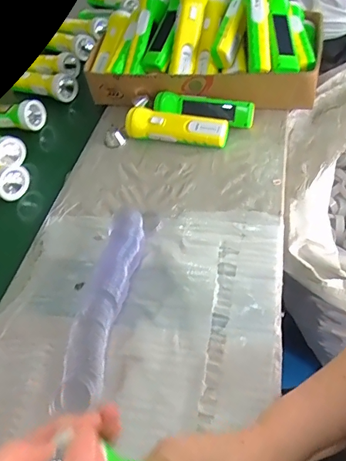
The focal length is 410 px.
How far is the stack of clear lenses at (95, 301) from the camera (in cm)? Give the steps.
Edge pixels: (130, 209), (71, 412)
True size ~ 24.3 cm
Size in pixels = sqrt((130 - 71)**2 + (412 - 209)**2) = 211 px
Depth = focal length * true size / size in pixels = 410 * 24.3 / 211 = 47.2 cm
